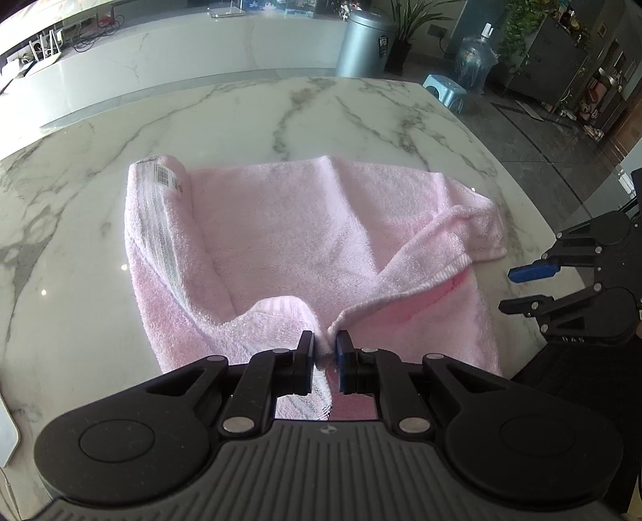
(1) Is the spot at <354, 122> nearer the camera than the spot at <474, 297>, or is it the reverse? Reply in plain English.
Solution: The spot at <474, 297>, I think.
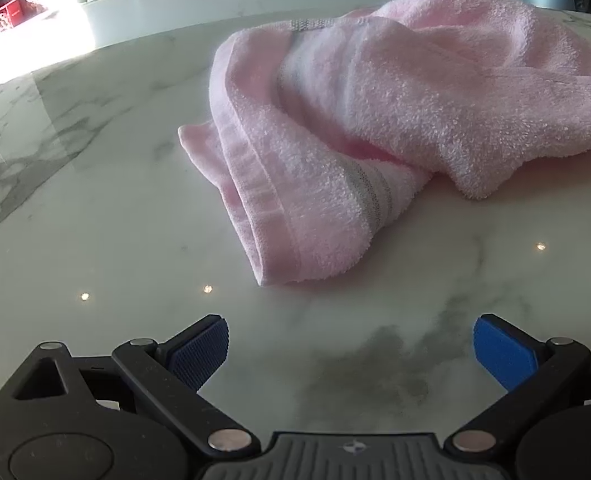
(2) Is the spot at <48, 157> nearer the camera than the spot at <317, 388>, or is it the reverse? Reply in plain English.
Solution: The spot at <317, 388>, I think.
